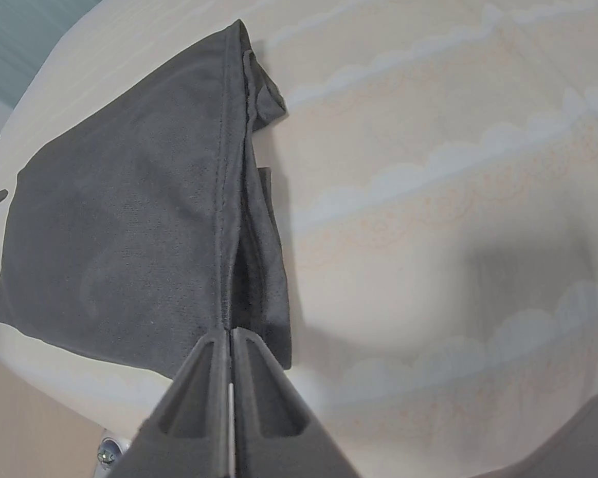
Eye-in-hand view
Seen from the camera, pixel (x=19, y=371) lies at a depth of 16 centimeters.
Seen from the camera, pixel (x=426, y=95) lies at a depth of 13 centimeters.
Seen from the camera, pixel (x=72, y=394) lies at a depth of 14 centimeters.
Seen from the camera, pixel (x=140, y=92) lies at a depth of 16 centimeters.
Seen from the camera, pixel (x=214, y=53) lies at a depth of 15 centimeters.
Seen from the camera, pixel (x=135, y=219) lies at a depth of 13 centimeters.
